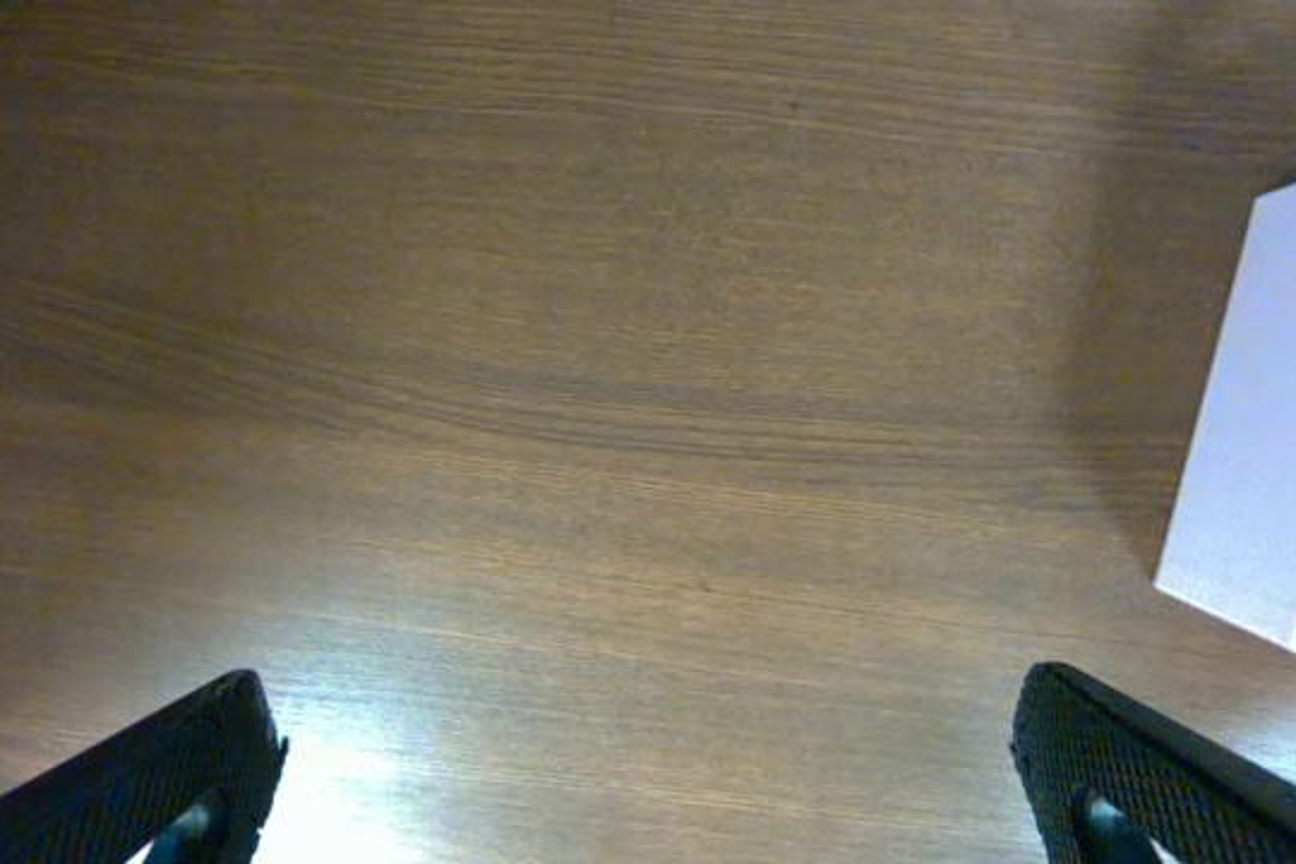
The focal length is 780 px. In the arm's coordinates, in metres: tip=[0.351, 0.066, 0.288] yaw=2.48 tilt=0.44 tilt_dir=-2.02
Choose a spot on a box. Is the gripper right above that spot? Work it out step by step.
Box: at (1290, 555)
Spot straight below the gripper: (714, 484)
Offset right in the picture: about 0.220 m
Offset up in the picture: about -0.016 m
Picture right, in the arm's axes = (cos(yaw), sin(yaw)) = (cos(2.48), sin(2.48)) = (-0.789, 0.614)
Picture up, in the arm's axes = (-sin(yaw), cos(yaw)) = (-0.614, -0.789)
Move = offset right * picture right + offset up * picture up = 0.220 * (-0.789, 0.614) + (-0.016) * (-0.614, -0.789) = (-0.164, 0.148) m
Goal = tip + move = (0.351, 0.066) + (-0.164, 0.148) = (0.187, 0.214) m
Length of the move = sqrt((-0.164)^2 + 0.148^2) = 0.221 m
Lined up (within 0.02 m)? 0.221 >= 0.02, so no
